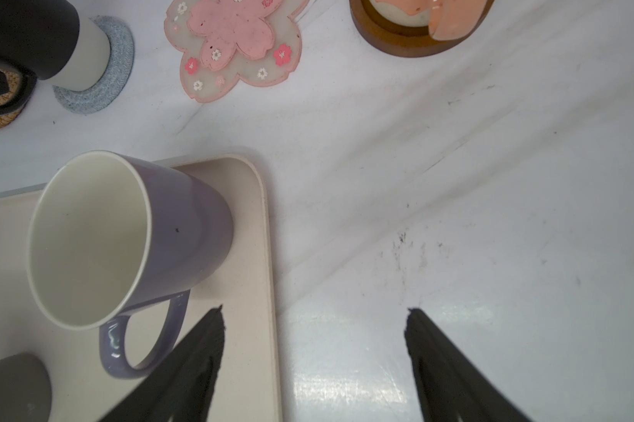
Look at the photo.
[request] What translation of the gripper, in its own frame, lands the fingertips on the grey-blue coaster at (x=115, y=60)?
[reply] 20.0 centimetres left, 6.9 centimetres up, 23.0 centimetres forward
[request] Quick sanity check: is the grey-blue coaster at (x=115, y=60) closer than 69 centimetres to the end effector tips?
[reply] yes
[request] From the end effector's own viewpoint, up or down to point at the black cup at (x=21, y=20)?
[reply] up
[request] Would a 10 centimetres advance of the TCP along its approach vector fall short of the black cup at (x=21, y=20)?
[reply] yes
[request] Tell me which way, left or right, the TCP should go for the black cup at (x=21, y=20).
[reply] left
